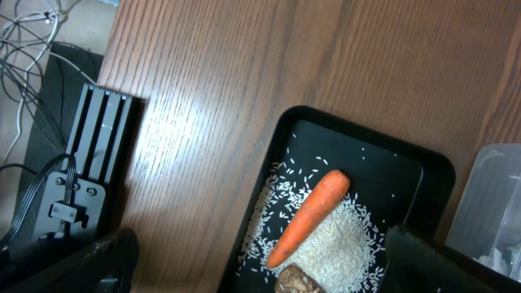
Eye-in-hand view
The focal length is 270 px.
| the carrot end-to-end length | 5 inches |
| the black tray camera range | 12 inches |
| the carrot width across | 1 inch |
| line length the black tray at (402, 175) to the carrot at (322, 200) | 4 inches |
